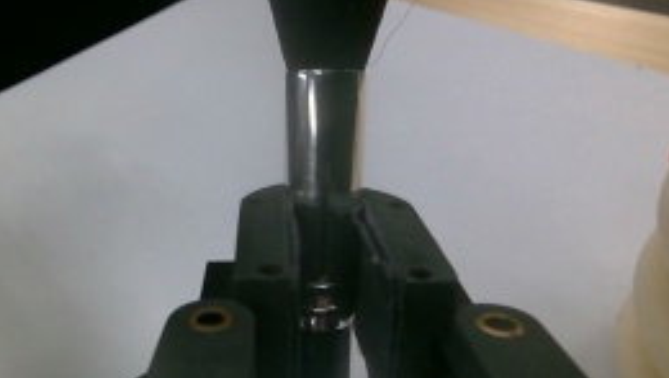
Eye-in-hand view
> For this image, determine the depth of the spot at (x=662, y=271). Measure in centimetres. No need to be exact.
17
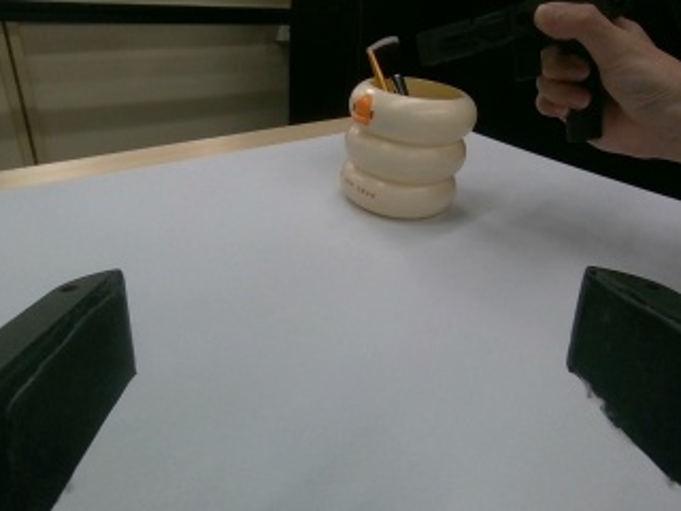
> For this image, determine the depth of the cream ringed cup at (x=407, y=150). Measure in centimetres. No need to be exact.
36
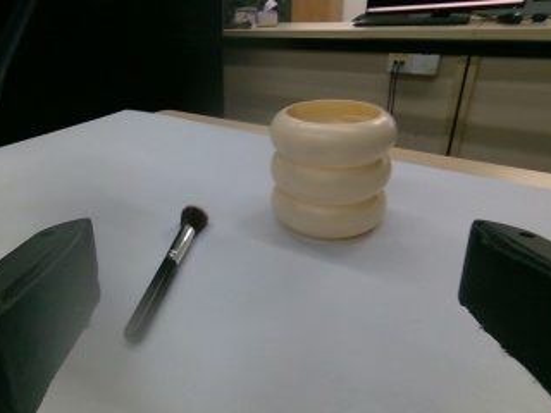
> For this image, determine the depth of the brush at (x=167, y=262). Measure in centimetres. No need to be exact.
28
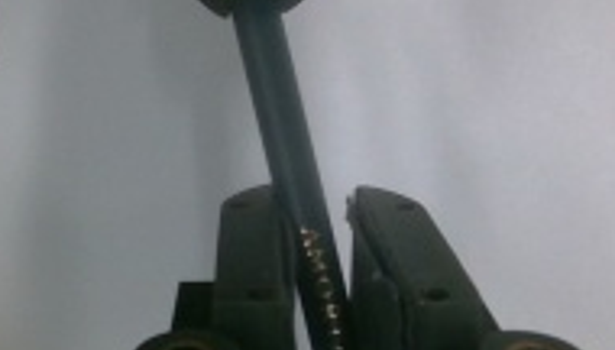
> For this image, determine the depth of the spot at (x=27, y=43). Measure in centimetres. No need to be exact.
18
